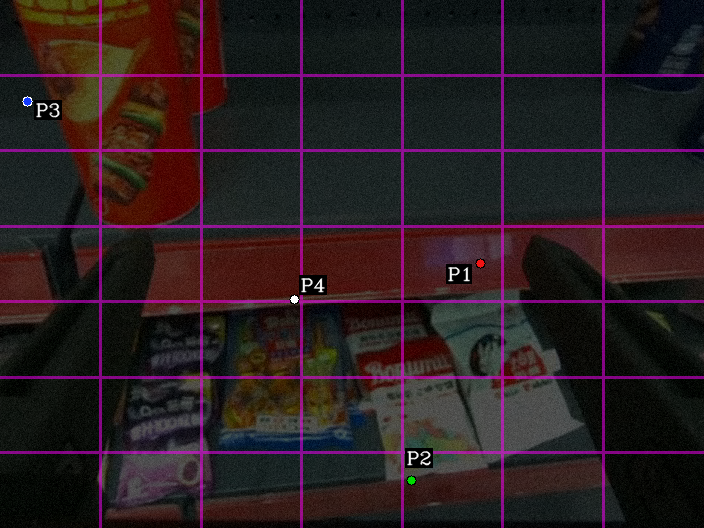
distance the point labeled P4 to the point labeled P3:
0.264m
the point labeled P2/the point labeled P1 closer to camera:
the point labeled P1
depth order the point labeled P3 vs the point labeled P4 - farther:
the point labeled P3
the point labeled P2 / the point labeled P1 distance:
0.389m
